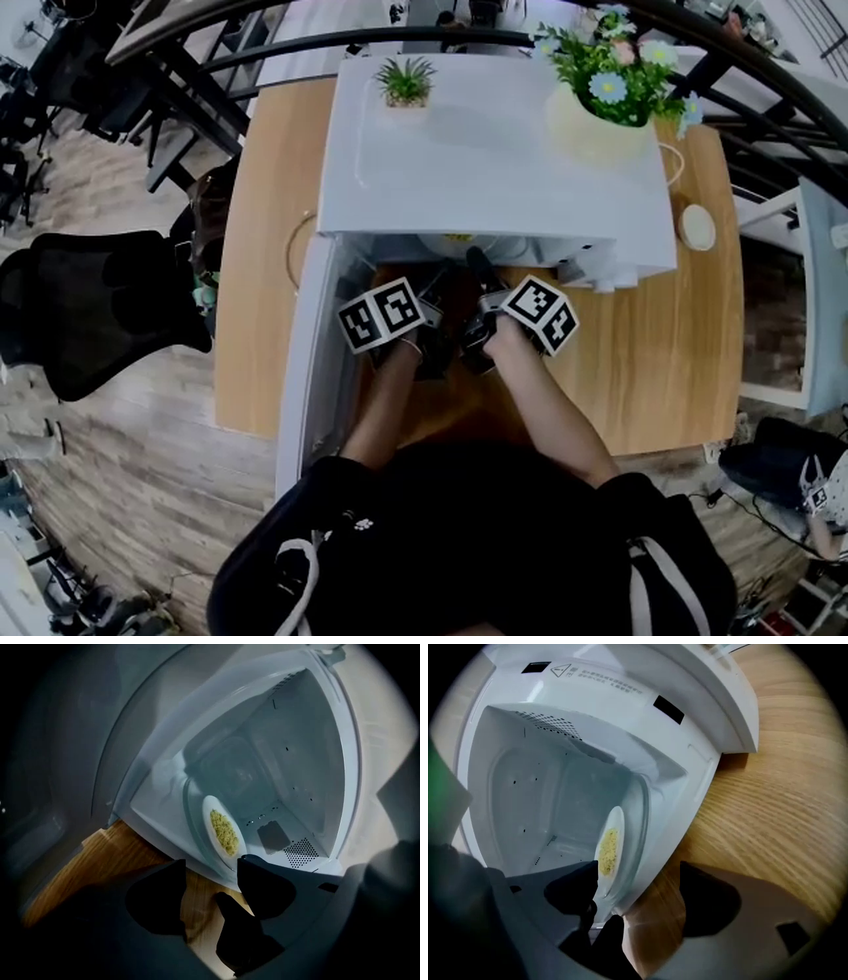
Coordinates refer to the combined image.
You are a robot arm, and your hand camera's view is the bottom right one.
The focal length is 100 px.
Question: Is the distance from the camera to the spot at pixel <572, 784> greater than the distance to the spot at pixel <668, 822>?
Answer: yes

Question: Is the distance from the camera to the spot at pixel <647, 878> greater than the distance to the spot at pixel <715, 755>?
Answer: yes

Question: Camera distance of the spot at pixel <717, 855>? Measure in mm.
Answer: ~71 millimetres

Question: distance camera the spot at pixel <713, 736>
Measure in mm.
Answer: ~55 millimetres

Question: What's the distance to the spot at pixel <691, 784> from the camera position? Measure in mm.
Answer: ~69 millimetres

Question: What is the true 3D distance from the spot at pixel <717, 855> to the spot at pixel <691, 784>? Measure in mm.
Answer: ~67 millimetres

